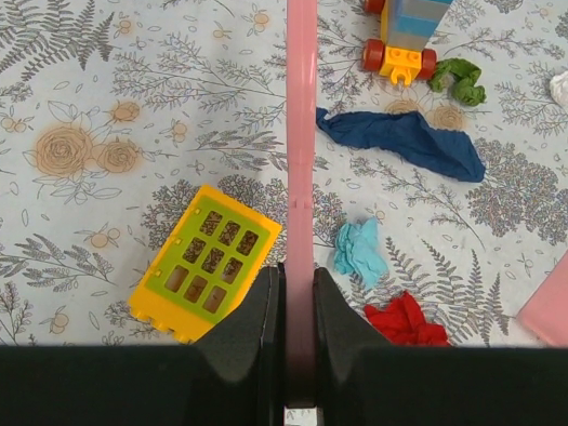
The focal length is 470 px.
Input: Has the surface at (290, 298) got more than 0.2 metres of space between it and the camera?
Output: No
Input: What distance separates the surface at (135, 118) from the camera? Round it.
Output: 38 centimetres or so.
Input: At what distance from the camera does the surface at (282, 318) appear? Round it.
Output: The camera is 11 centimetres from the surface at (282, 318).
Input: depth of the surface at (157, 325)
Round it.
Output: Estimated at 30 centimetres.
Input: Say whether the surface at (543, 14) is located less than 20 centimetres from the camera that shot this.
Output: No
